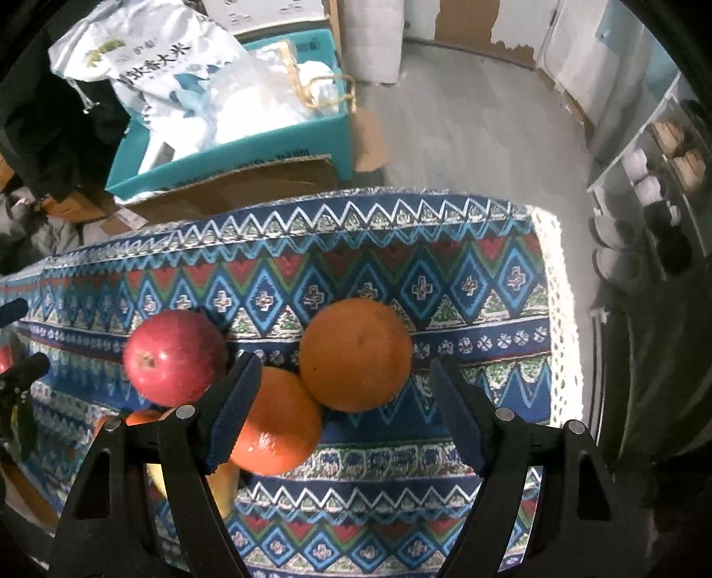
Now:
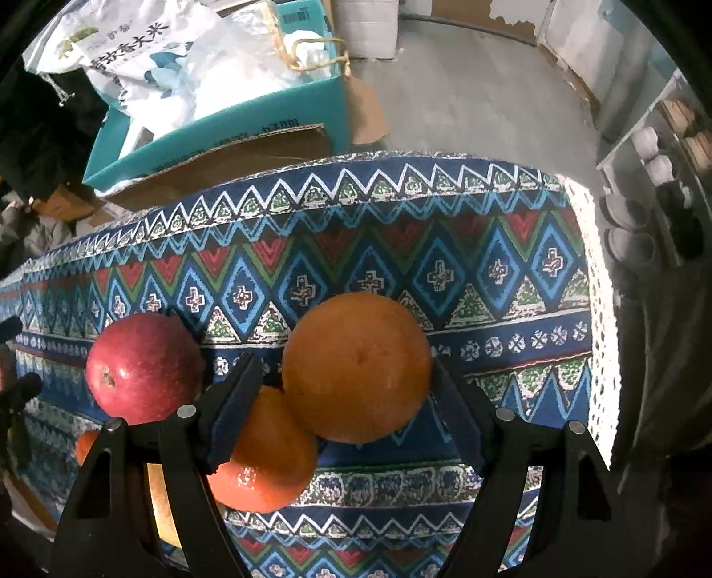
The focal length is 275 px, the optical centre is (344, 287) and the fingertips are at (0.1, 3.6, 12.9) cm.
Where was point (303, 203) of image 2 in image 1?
[316, 228]
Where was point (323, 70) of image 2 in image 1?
[333, 107]
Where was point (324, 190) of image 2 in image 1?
[333, 219]
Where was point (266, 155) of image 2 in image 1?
[279, 180]
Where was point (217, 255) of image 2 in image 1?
[244, 266]
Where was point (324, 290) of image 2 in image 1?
[331, 297]
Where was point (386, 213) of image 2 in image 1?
[381, 239]
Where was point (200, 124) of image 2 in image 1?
[222, 149]
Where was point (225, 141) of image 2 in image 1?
[243, 165]
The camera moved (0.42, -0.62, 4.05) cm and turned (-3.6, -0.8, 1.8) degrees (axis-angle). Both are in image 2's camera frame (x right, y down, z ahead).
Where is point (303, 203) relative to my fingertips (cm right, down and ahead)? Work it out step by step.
Same point in image 1: (316, 228)
Lens distortion: too large to triangulate
Depth by eye: about 14.2 cm
Right of the camera: about -2.2 cm
Down from the camera: about -4.5 cm
Offset = (right, down, depth) - fingertips = (-2.2, -4.5, 14.2) - (0.1, 3.6, 12.9) = (-2.3, -8.1, 1.3) cm
Between the fingers? no
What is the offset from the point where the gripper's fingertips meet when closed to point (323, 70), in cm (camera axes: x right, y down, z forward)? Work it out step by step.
Same point in image 1: (333, 107)
Lens distortion: too large to triangulate
Depth by eye: about 19.6 cm
Right of the camera: about -2.0 cm
Down from the camera: about -20.2 cm
Offset = (right, down, depth) - fingertips = (-2.0, -20.2, 19.6) - (0.1, 3.6, 12.9) = (-2.1, -23.8, 6.7) cm
Between the fingers? no
